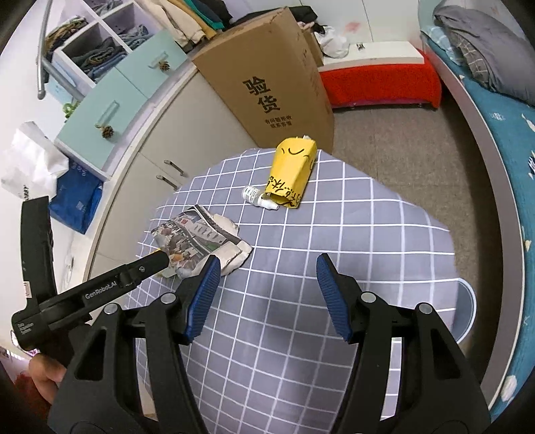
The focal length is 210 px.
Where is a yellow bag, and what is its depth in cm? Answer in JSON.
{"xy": [293, 174], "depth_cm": 25.3}
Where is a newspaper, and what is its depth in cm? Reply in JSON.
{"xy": [200, 243], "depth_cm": 29.3}
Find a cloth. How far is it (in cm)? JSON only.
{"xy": [284, 334], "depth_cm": 21.0}
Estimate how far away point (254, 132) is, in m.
1.15
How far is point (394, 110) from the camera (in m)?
1.09
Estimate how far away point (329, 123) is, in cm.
110.8
